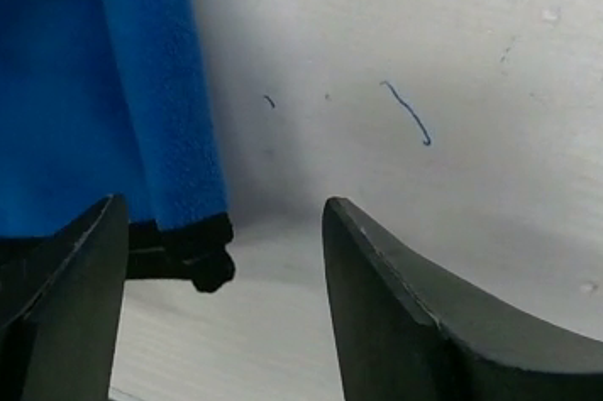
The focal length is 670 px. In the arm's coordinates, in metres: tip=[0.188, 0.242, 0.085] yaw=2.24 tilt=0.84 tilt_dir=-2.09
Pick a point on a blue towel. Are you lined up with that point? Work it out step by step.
Blue towel: pixel (53, 97)
Going straight down, the gripper lands at: (315, 165)
Error right in the image: about -0.089 m
Error up in the image: about 0.022 m
Image right, in the arm's axes = (cos(yaw), sin(yaw)) = (cos(2.24), sin(2.24)) = (-0.620, 0.784)
Image up, in the arm's axes = (-sin(yaw), cos(yaw)) = (-0.784, -0.620)
Move = error right * image right + error up * image up = -0.089 * (-0.620, 0.784) + 0.022 * (-0.784, -0.620) = (0.038, -0.083) m
New position = tip + move = (0.188, 0.242) + (0.038, -0.083) = (0.226, 0.159) m
Length of the move = sqrt(0.038^2 + (-0.083)^2) = 0.091 m
Lined up (within 0.02 m)? 0.091 >= 0.02, so no
